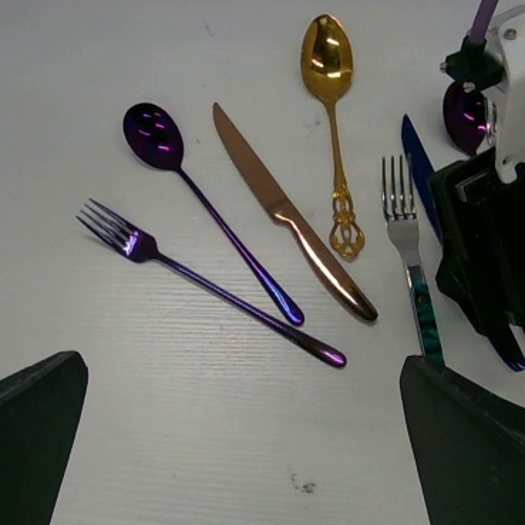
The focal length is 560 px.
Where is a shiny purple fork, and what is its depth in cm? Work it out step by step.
Pixel: (128, 239)
Endpoints: (81, 210), (330, 365)
Size in the image = √((330 − 81)² + (365 − 210)²) = 293 px
True size ≈ 21.2 cm
Depth = focal length × true size ÷ size in the image = 560 × 21.2 ÷ 293 = 40.5 cm
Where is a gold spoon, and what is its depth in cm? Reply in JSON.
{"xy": [327, 66], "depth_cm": 43.3}
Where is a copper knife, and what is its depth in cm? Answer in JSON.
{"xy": [245, 158], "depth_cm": 42.5}
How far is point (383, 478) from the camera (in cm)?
35.0
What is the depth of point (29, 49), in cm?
46.6
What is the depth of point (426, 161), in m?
0.424
